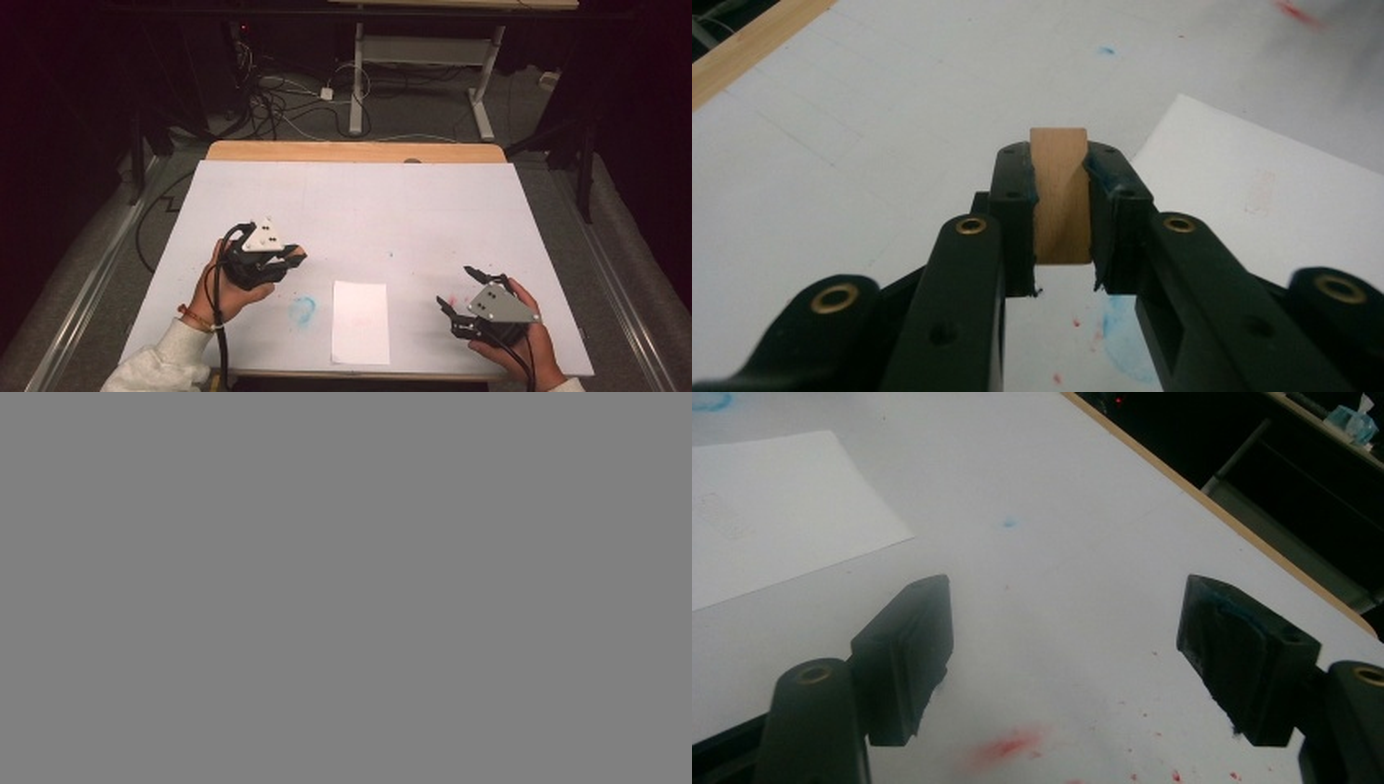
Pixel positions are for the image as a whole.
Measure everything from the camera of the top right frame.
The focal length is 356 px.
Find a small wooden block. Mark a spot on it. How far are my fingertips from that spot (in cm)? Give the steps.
Where the fingertips would meet: at (1053, 181), depth ≈ 10.8 cm
Small wooden block: at (1061, 197), depth ≈ 10.1 cm
Forward = object depth - fingertip depth = 10.1 - 10.8 = -0.7 cm
Right of the fingertips ≈ 0.2 cm
Down from the fingertips ≈ 0.5 cm
Distance = sqrt(forward^2 + right^2 + down^2) = sqrt((-0.7)^2 + 0.2^2 + 0.5^2) = 0.9 cm
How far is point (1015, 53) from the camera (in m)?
0.290
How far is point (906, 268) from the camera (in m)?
0.217
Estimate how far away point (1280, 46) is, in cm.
26.4
